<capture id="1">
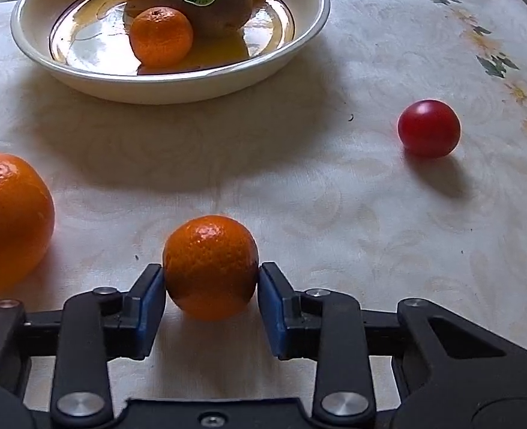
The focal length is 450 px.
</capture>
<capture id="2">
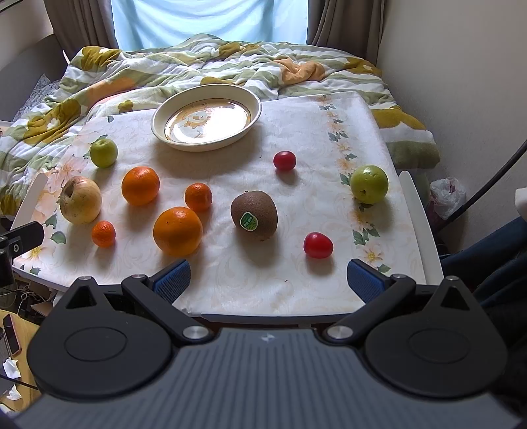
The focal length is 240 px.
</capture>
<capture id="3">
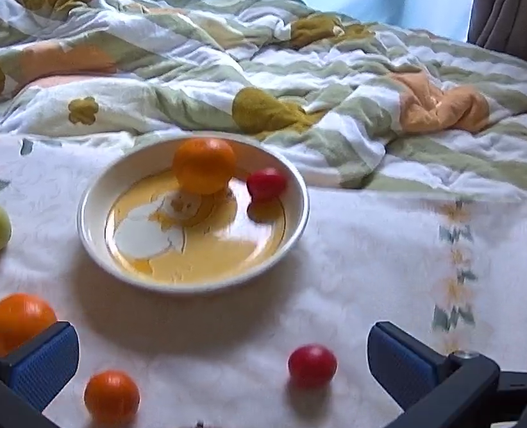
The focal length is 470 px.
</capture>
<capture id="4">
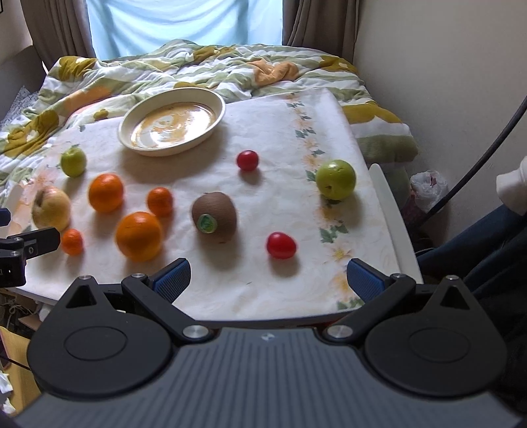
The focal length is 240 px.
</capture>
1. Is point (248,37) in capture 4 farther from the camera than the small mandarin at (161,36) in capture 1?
Yes.
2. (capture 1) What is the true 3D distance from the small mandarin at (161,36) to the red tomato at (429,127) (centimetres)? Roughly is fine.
15
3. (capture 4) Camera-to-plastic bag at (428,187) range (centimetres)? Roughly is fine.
70
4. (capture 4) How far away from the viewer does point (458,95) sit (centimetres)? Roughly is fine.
54
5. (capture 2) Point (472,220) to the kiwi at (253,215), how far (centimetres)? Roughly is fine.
79
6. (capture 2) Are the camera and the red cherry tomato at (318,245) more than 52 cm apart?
No.
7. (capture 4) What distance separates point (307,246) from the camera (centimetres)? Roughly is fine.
28
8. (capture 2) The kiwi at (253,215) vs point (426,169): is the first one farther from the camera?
No.
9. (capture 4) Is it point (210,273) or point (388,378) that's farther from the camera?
point (210,273)
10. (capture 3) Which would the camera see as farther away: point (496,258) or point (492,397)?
point (496,258)
